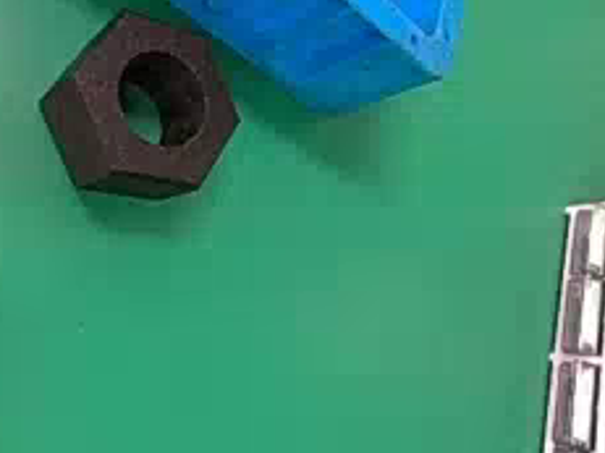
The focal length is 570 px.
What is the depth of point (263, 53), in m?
0.366
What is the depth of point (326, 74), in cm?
36.1
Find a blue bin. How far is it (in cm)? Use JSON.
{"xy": [347, 24], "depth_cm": 32.6}
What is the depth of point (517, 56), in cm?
59.2
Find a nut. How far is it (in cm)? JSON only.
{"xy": [150, 56], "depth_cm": 29.4}
